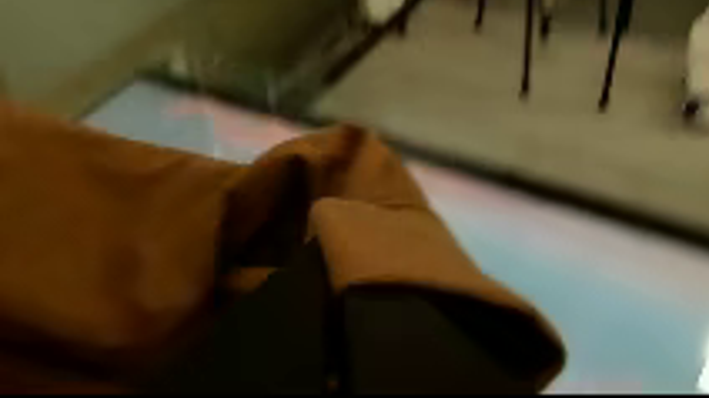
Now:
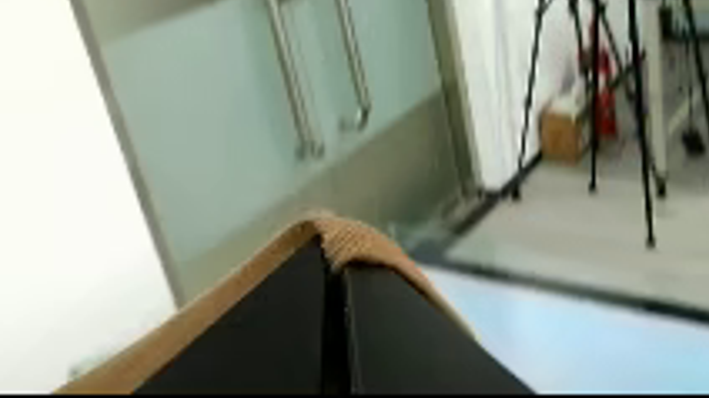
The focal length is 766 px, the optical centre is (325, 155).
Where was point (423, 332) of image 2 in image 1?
on the gripper
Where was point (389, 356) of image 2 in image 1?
on the gripper
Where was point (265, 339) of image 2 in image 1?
on the gripper
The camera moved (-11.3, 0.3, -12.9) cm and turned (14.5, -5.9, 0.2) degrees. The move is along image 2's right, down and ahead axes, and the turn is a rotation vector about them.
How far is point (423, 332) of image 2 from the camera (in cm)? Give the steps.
Same point in image 1: it moves with the camera, so can't triangulate
Depth by eye ~ 13.9 cm
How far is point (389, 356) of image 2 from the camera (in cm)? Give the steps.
Same point in image 1: it moves with the camera, so can't triangulate
Depth by eye ~ 13.2 cm
